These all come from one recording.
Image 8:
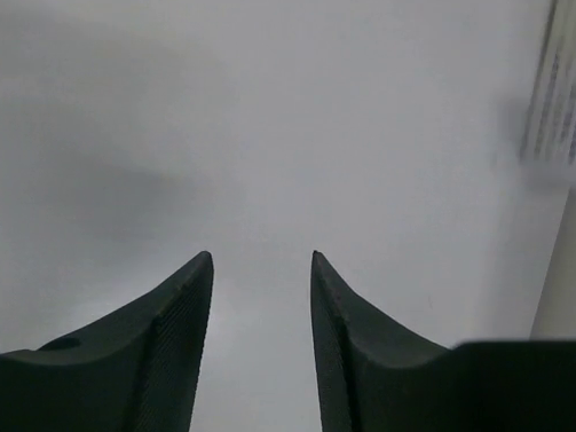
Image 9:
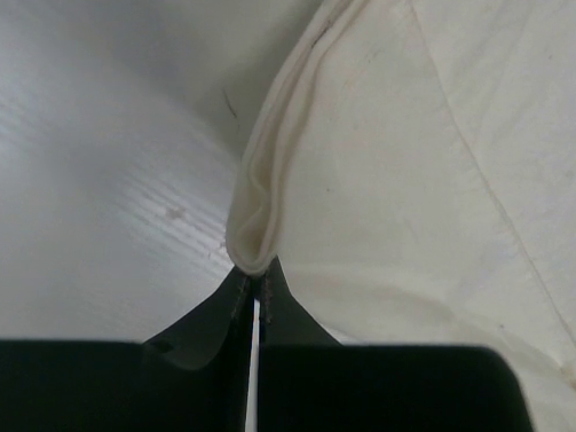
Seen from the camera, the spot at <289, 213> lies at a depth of 205 mm.
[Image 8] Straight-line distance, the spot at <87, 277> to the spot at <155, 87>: 104 mm.
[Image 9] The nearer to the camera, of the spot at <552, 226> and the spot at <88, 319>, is the spot at <88, 319>.
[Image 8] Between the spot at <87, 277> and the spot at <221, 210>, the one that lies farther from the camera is the spot at <221, 210>.
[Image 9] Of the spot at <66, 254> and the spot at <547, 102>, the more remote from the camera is the spot at <547, 102>.
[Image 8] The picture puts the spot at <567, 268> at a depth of 739 mm.
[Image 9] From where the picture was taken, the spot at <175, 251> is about 201 mm away.
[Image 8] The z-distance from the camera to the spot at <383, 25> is 335 mm.
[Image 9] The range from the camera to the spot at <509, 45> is 204 mm.
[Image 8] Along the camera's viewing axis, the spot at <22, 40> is 186 mm out.
